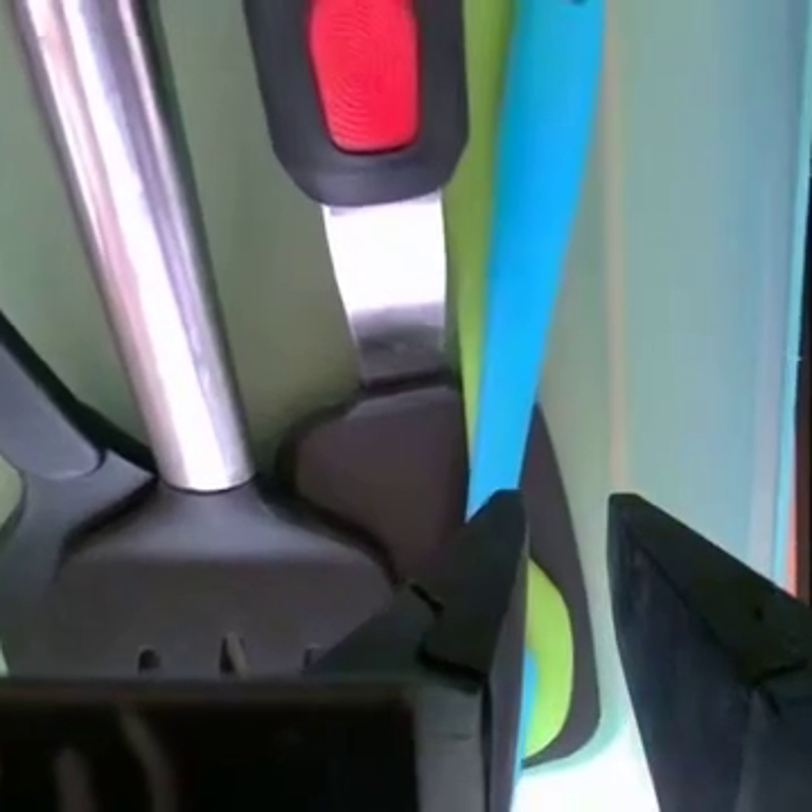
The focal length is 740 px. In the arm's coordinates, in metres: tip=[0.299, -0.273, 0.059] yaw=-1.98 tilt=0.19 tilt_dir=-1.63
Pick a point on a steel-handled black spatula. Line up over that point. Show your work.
Steel-handled black spatula: at (149, 542)
Going straight down, the gripper lands at: (511, 420)
Offset right in the picture ≈ -0.077 m
Offset up in the picture ≈ -0.024 m
Picture right, in the arm's axes = (cos(yaw), sin(yaw)) = (cos(-1.98), sin(-1.98)) = (-0.398, -0.917)
Picture up, in the arm's axes = (-sin(yaw), cos(yaw)) = (0.917, -0.398)
Move = offset right × picture right + offset up × picture up = -0.077 × (-0.398, -0.917) + (-0.024) × (0.917, -0.398) = (0.009, 0.080) m
New position = tip + move = (0.299, -0.273) + (0.009, 0.080) = (0.308, -0.193) m
Length of the move = √(0.009² + 0.080²) = 0.081 m
Lined up before the move (within 0.02 m)? 0.081 ≥ 0.02, so no
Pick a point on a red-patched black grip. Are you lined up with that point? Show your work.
Red-patched black grip: at (362, 80)
Going straight down, the gripper lands at: (511, 420)
Offset right in the picture ≈ -0.027 m
Offset up in the picture ≈ 0.060 m
Picture right, in the arm's axes = (cos(yaw), sin(yaw)) = (cos(-1.98), sin(-1.98)) = (-0.398, -0.917)
Picture up, in the arm's axes = (-sin(yaw), cos(yaw)) = (0.917, -0.398)
Move = offset right × picture right + offset up × picture up = -0.027 × (-0.398, -0.917) + 0.060 × (0.917, -0.398) = (0.066, 0.001) m
New position = tip + move = (0.299, -0.273) + (0.066, 0.001) = (0.365, -0.272) m
Length of the move = √(0.066² + 0.001²) = 0.066 m
Lined up (within 0.02 m)? 0.066 ≥ 0.02, so no
